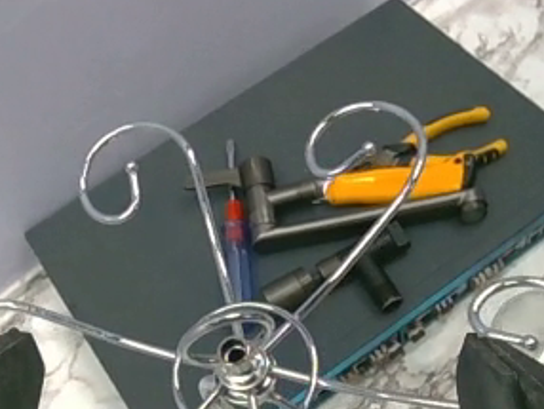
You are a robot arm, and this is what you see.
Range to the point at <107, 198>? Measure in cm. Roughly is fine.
70
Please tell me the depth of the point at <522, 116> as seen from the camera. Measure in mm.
666
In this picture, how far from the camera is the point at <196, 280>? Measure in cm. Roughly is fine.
63
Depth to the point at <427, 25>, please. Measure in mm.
750
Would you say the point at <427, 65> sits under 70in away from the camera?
Yes
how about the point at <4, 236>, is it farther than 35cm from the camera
Yes
